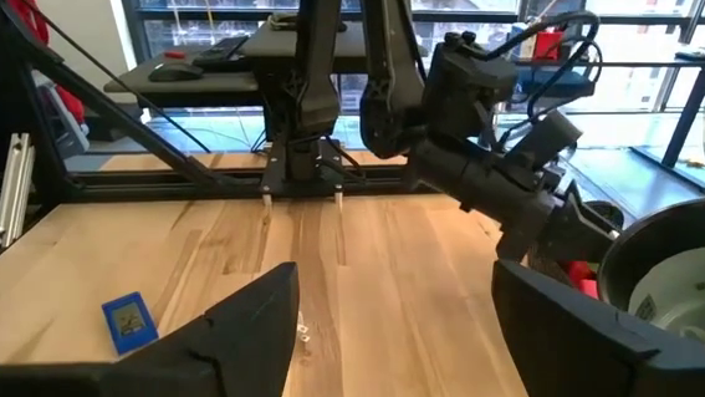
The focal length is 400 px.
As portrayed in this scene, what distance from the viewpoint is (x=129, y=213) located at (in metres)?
0.58

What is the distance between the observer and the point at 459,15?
3.27 meters

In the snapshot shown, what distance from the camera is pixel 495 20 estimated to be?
10.846 ft

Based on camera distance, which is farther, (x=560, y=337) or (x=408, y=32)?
(x=408, y=32)

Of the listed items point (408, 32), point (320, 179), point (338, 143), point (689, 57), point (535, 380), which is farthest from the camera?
point (689, 57)

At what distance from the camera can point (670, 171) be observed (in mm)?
2748

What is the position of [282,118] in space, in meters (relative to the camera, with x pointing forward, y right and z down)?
(0.577, -0.099, -0.113)

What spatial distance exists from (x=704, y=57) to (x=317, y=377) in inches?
114.22

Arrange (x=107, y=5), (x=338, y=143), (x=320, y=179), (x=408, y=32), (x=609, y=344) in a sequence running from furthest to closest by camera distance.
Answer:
(x=107, y=5) → (x=338, y=143) → (x=320, y=179) → (x=408, y=32) → (x=609, y=344)

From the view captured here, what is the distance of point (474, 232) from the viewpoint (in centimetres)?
53.9

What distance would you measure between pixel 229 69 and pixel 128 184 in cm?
58.6

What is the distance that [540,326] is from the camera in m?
0.08

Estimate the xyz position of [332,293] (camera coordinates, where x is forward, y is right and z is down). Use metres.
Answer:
(0.432, -0.021, 0.102)

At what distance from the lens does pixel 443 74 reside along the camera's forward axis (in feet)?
1.10

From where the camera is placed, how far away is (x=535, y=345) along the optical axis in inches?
3.27

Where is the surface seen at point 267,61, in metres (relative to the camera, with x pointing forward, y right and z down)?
(0.991, -0.206, -0.334)

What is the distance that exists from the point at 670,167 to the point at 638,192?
56.3 centimetres

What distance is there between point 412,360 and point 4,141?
60.8cm

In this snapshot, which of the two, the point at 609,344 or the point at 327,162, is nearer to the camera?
the point at 609,344

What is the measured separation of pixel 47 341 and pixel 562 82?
300.7 centimetres

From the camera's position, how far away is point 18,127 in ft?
1.77

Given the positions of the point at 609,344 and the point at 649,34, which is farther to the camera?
the point at 649,34

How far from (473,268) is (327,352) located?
0.20 metres
